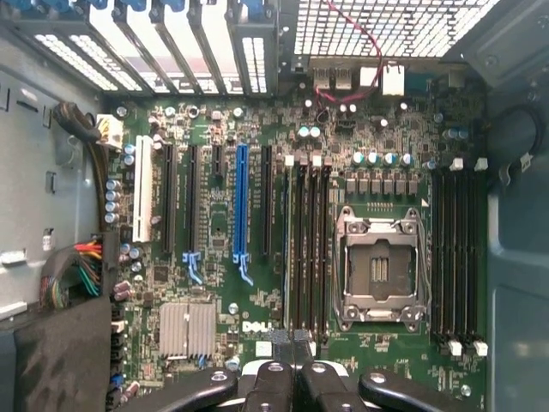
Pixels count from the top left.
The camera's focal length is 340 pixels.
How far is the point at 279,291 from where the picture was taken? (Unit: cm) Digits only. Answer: 28.3
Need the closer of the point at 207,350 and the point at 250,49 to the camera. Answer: point at 250,49
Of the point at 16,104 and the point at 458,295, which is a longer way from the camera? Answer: point at 458,295
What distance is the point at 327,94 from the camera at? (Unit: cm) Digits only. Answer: 28.3
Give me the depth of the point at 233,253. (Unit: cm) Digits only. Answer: 27.8
